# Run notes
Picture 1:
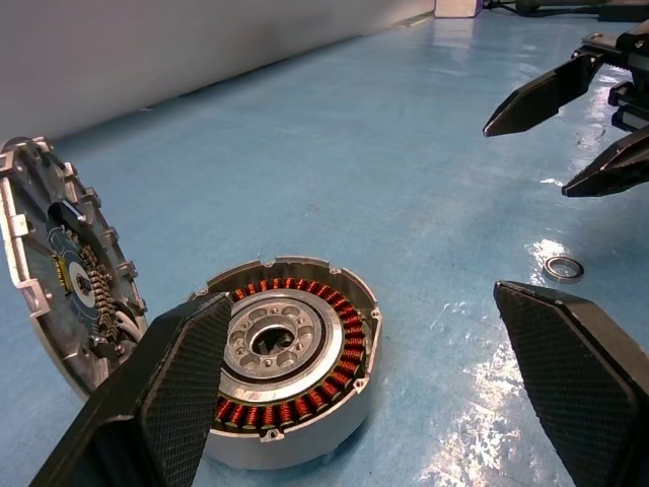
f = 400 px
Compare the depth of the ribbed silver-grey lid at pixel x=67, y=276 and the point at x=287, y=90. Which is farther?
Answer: the point at x=287, y=90
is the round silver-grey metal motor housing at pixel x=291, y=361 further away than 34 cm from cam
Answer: no
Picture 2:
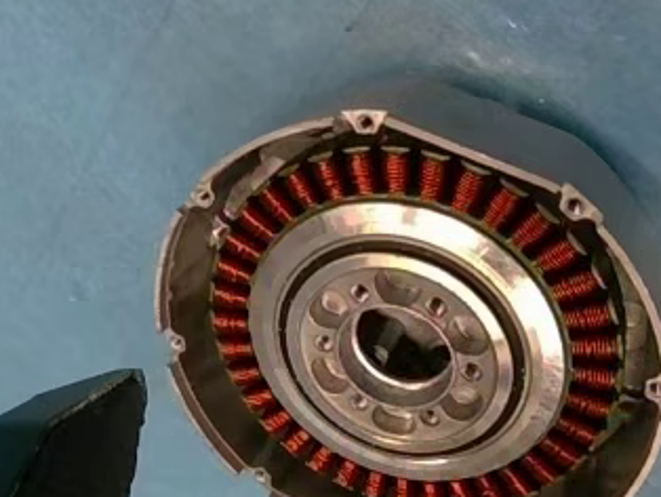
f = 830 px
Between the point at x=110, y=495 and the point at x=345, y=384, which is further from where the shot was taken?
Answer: the point at x=345, y=384
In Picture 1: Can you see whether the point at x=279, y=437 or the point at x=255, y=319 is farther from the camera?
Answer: the point at x=255, y=319
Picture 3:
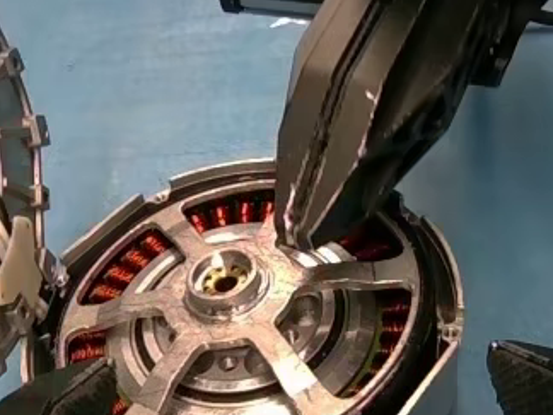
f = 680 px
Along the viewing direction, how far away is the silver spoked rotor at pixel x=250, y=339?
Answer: 12.9 cm
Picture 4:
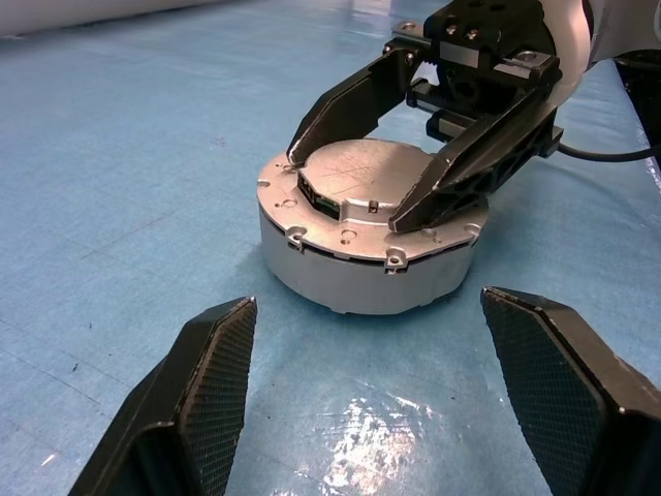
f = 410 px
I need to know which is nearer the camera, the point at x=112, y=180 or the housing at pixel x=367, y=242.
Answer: the housing at pixel x=367, y=242
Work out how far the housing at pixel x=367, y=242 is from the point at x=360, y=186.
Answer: 2.4 cm
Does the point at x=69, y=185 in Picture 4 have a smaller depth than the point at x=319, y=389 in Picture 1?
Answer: no
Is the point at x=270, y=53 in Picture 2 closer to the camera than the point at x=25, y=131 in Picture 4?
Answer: yes
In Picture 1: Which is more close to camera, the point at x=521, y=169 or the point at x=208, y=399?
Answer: the point at x=208, y=399
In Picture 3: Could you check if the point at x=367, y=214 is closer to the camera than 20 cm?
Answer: yes
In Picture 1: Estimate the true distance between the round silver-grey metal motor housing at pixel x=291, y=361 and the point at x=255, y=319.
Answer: 2.8 cm
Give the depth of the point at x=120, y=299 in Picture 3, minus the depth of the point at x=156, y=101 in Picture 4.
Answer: -14.9 cm
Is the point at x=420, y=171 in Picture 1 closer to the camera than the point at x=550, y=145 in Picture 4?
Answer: no
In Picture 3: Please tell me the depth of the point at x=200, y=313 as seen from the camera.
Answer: 13.4 cm
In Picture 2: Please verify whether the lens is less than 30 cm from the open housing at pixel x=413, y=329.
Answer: yes
